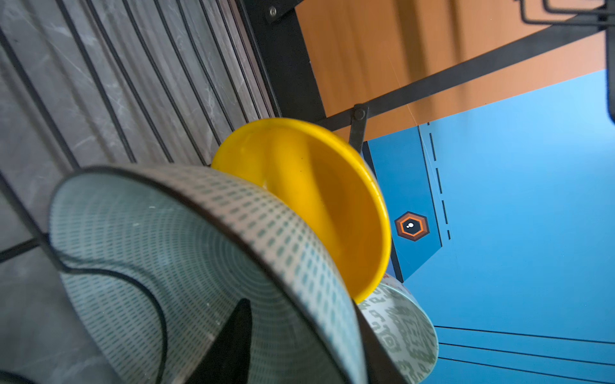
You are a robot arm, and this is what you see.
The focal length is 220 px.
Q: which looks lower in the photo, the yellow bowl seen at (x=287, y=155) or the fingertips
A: the fingertips
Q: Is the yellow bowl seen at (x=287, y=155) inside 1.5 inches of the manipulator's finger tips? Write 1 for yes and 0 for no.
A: 0
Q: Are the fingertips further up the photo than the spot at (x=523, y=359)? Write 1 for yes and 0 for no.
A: 1
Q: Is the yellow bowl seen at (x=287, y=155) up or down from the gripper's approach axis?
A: up
